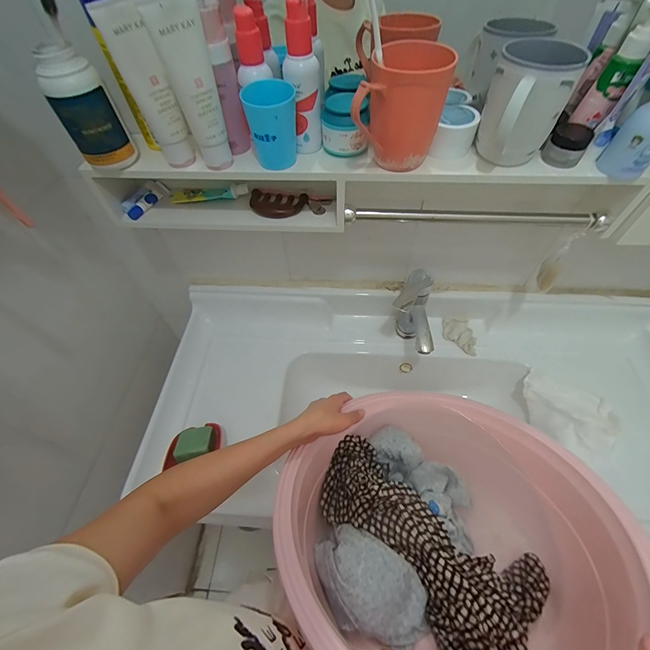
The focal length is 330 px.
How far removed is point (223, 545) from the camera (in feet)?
3.833

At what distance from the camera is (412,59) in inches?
13.34

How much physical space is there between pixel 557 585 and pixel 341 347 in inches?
20.34

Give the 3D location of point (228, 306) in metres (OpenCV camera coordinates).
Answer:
(-0.228, -0.045, 0.776)

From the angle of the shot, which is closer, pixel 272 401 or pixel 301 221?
pixel 301 221

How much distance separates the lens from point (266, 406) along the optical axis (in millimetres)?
738

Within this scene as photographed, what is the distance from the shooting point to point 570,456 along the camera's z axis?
17.80 inches

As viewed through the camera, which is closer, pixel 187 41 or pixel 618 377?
pixel 187 41

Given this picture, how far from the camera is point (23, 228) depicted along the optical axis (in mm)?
514

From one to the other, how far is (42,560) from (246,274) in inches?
23.51

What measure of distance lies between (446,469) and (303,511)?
0.232 meters

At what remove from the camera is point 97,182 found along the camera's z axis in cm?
48.9

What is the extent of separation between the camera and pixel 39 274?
0.592 meters

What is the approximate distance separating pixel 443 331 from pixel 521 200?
302 mm

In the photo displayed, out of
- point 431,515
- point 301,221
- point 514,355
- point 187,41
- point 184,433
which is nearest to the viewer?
point 187,41

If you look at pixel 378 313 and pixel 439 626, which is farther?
pixel 378 313

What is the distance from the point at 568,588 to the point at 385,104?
616mm

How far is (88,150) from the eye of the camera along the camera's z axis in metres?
0.448

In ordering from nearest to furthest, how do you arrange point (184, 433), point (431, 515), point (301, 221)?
1. point (431, 515)
2. point (301, 221)
3. point (184, 433)

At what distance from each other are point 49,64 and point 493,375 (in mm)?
850

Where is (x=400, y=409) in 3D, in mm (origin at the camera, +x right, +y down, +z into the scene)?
(132, 147, 568)

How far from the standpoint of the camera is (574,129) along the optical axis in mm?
416

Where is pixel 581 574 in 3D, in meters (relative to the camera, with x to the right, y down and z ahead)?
(0.316, 0.307, 0.404)
